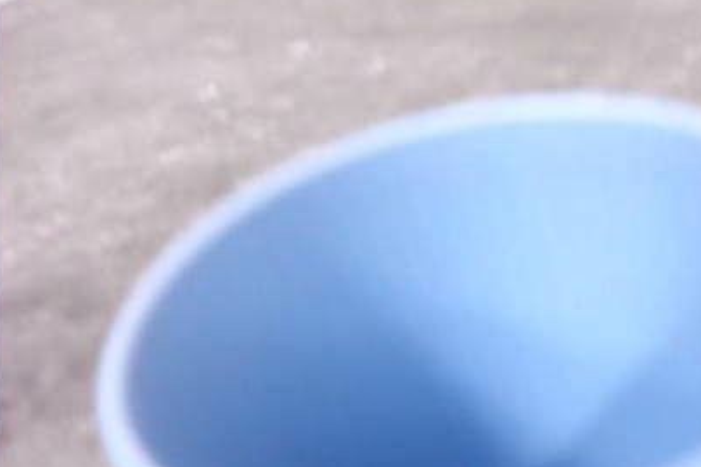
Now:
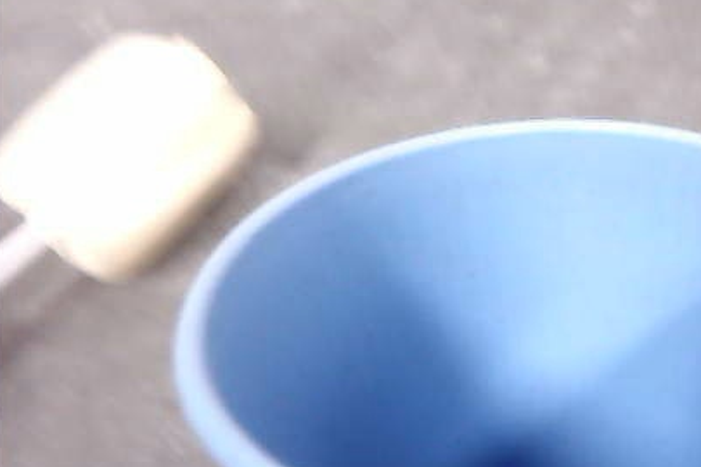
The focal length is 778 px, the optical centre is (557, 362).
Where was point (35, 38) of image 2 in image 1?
[152, 103]
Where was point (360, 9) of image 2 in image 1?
[436, 68]
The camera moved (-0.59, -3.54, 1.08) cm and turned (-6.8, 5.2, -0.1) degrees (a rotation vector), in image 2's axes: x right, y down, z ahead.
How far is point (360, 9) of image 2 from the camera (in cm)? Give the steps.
Same point in image 1: (436, 68)
Lens distortion: small
Corrected for the turn = (436, 68) rotated by (6.8, -5.2, 0.1) degrees = (354, -50)
Shift in y = -50 − 9 = -59 px
Pixels from centre = -50 − 362 = -412 px
Depth = (focal length × move down − pixels from centre × move ahead) ÷ shift = (778 × (-3.54) − (-412) × 1.08) ÷ (-59) = (-2754.12 − (-444.96)) ÷ (-59) = -2309.16 ÷ (-59) = 39.1 cm
